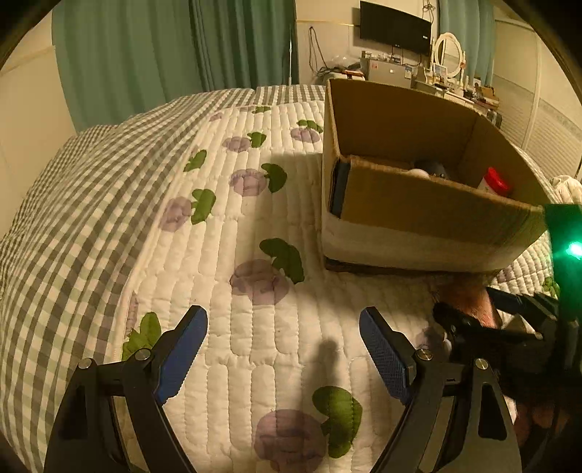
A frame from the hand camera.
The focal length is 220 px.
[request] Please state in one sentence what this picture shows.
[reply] The picture shows a robotic gripper positioned above a quilted, flower-patterned bed covering on which a brown box rests.
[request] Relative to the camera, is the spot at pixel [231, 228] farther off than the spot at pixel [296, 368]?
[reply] yes
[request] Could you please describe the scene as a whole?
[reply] The scene is an indoor room viewed from just above a bed covered with a pale quilt bearing purple flowers and green leaves, with a grey and white checked border. A brown box containing a few items stands on the quilt, and dark gripper fingers extend into the foreground while a black mechanical device with a green light appears at the right. Green curtains, a wall-mounted screen and a round mirror are visible in the background.
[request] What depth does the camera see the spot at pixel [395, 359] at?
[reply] About 2.8 inches.
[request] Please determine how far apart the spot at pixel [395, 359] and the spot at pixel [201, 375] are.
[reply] About 4.5 inches.
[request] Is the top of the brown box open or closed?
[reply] It is open.
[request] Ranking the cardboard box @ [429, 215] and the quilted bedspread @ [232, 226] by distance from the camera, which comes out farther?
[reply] The quilted bedspread is further away.
